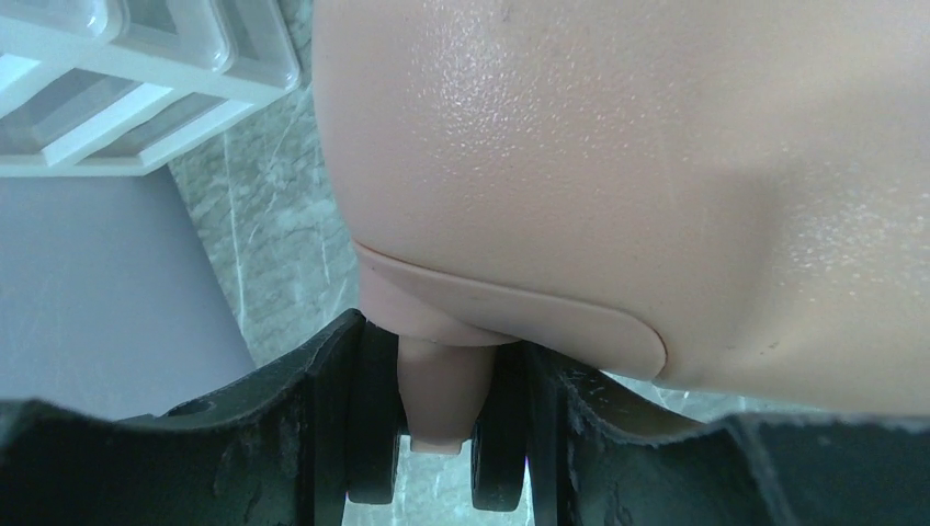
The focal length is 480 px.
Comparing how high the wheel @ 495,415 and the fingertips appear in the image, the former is lower.
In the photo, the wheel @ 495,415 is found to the right of the gripper.
